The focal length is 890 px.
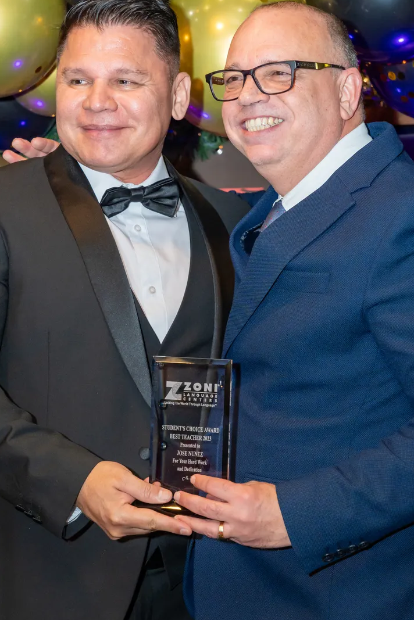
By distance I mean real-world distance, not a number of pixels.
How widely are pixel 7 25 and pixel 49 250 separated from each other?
847mm

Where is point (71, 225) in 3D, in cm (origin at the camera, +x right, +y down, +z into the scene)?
(-28, -17, 181)

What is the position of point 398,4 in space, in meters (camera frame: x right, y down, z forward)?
(0.46, -0.74, 2.15)

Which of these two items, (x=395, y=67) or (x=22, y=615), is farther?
(x=395, y=67)

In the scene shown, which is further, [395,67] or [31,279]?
[395,67]

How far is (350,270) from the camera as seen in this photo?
4.96ft

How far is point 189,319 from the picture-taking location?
1.80m

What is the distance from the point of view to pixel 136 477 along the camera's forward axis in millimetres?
1528

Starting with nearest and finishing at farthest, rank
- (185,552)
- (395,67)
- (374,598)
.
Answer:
(374,598) < (185,552) < (395,67)

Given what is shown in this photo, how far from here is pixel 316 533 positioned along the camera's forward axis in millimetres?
1403

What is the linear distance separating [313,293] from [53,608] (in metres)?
0.77

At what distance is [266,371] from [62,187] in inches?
24.2

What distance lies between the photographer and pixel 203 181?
115 inches

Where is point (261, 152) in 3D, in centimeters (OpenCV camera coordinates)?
(11, -31, 172)

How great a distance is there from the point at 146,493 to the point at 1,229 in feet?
2.05

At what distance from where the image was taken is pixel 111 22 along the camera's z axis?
1852mm

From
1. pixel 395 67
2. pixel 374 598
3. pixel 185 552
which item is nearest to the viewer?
pixel 374 598

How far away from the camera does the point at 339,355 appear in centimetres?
154

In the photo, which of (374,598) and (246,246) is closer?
(374,598)

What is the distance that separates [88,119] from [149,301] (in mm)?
396

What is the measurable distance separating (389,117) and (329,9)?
623 mm

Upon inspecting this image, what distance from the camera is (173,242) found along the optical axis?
6.37ft

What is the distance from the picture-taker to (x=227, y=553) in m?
1.63
